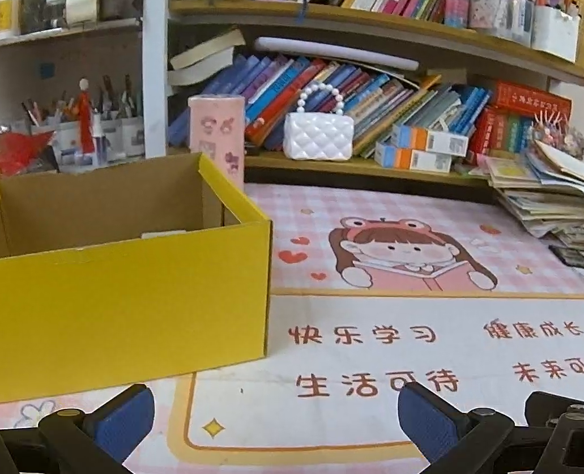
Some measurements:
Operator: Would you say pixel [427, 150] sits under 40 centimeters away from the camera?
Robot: no
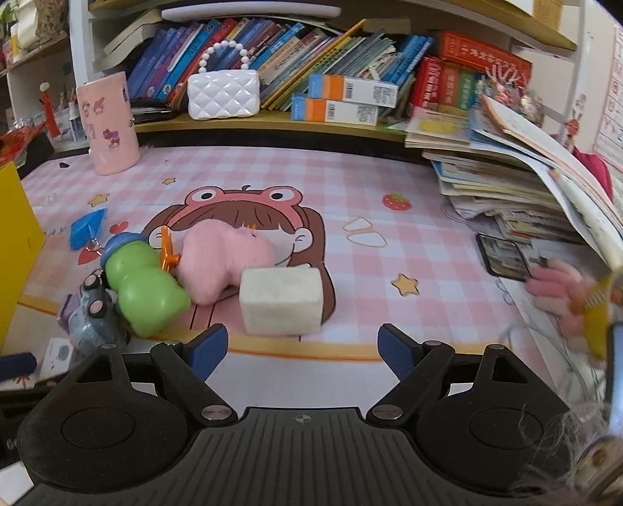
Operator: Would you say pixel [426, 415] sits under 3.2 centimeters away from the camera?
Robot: no
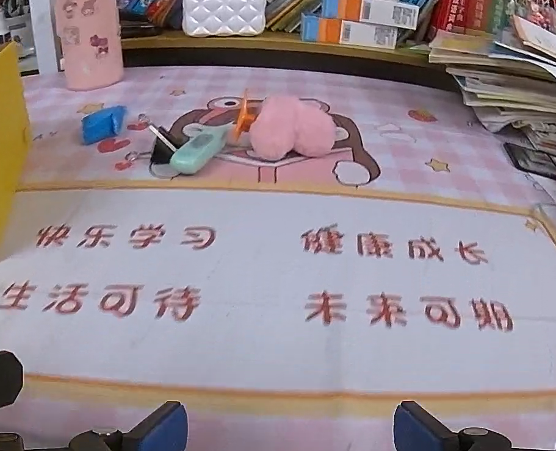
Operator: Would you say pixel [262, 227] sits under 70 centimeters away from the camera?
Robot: yes
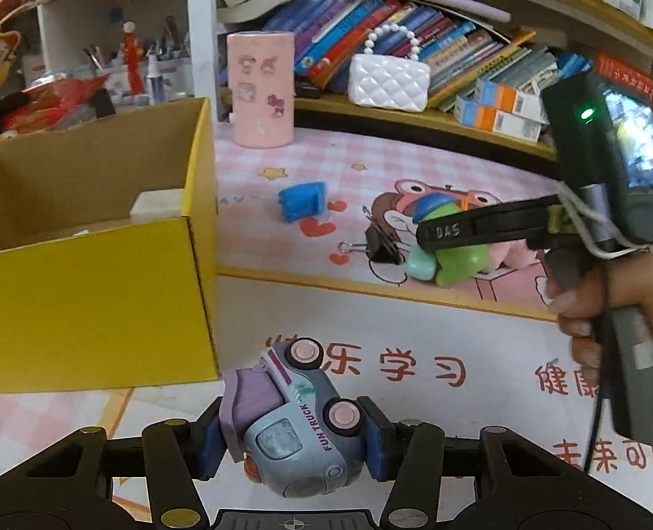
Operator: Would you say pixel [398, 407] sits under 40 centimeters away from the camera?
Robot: yes
